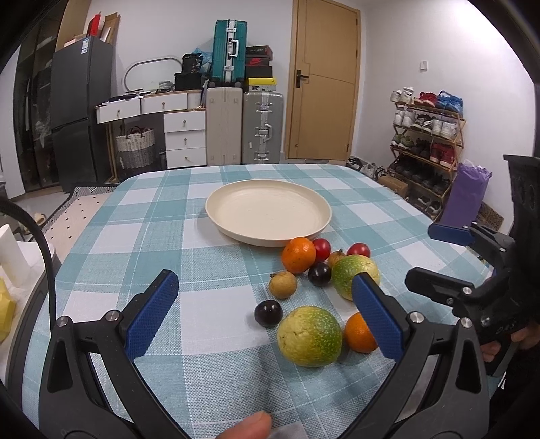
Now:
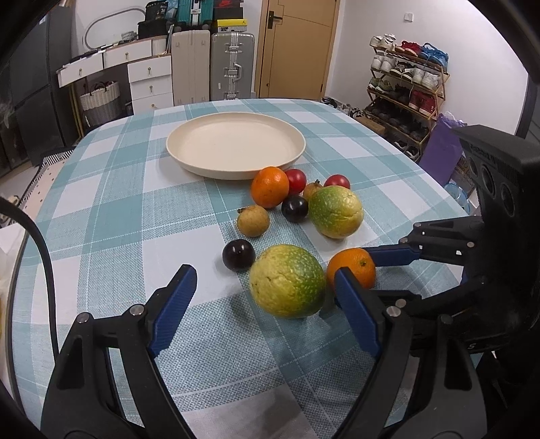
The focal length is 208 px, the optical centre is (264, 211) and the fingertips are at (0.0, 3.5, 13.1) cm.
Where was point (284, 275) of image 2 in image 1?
[308, 330]
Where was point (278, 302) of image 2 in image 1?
[301, 352]
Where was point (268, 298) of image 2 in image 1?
[293, 349]
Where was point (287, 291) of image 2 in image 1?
[309, 343]
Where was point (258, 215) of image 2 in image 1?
[288, 280]
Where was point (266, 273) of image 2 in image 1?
[293, 328]
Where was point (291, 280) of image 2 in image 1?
[313, 334]
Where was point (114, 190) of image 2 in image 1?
[154, 241]
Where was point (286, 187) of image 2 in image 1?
[313, 256]
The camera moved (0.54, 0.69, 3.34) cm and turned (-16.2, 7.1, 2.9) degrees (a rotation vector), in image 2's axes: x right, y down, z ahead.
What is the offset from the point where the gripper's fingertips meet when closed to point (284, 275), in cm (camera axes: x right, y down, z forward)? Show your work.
In image 1: (308, 330)
Lens distortion: too large to triangulate
Estimated depth ≈ 12.7 cm
Right of the camera = (x - centre x) · depth / focal length = (284 - 264) · 12.7 / 208 = 1.2 cm
Down from the camera = (y - centre y) · depth / focal length = (275 - 211) · 12.7 / 208 = 3.9 cm
Offset = (right, down, depth) - fingertips = (1.2, 3.9, 12.7) - (0.0, 3.5, 13.1) = (1.2, 0.4, -0.4) cm
Between the fingers? yes
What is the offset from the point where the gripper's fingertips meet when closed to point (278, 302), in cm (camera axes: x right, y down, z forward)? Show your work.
In image 1: (301, 352)
Lens distortion: too large to triangulate
Estimated depth ≈ 12.5 cm
Right of the camera ≈ 0.9 cm
Down from the camera ≈ 5.9 cm
Offset = (right, down, depth) - fingertips = (0.9, 5.9, 12.5) - (0.0, 3.5, 13.1) = (0.9, 2.4, -0.6) cm
Between the fingers? no
